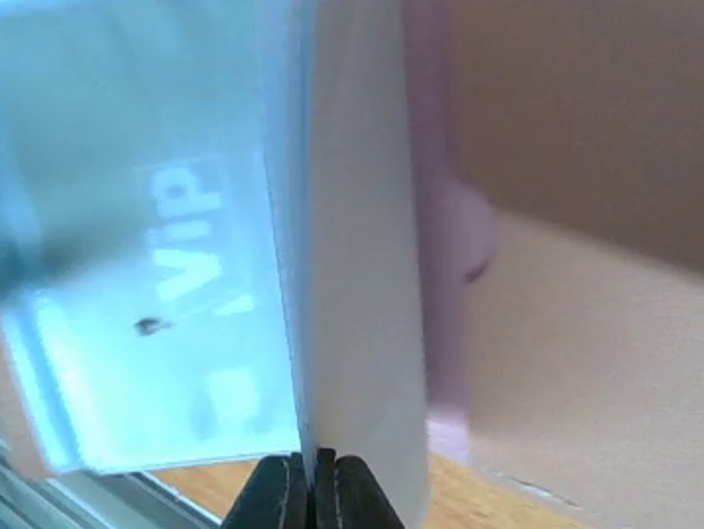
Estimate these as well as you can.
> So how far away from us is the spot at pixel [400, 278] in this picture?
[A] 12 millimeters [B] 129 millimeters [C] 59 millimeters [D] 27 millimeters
[B]
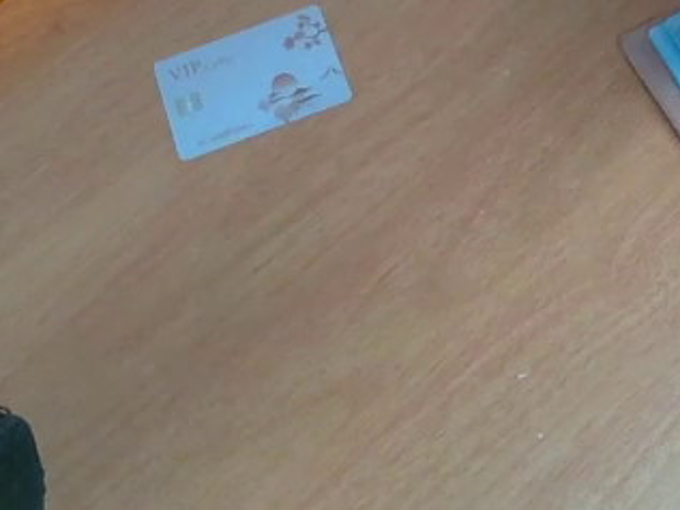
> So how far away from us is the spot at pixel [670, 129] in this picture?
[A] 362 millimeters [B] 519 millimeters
[A]
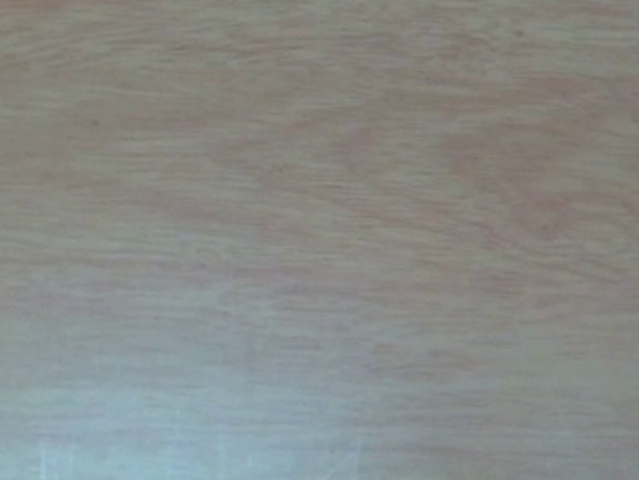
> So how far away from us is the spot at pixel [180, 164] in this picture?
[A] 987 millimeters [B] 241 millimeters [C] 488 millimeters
[B]
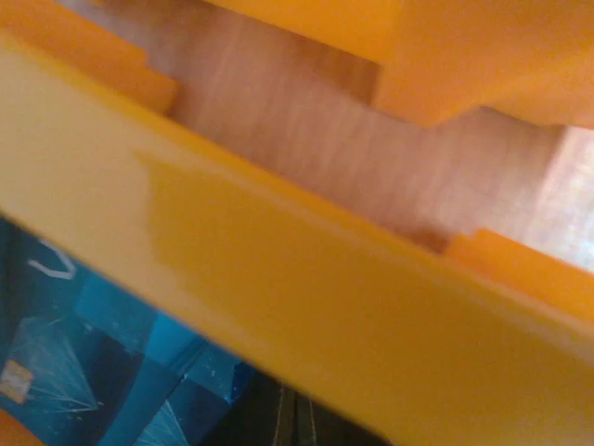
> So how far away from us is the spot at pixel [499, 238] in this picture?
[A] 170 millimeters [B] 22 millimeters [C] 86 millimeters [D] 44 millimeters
[C]
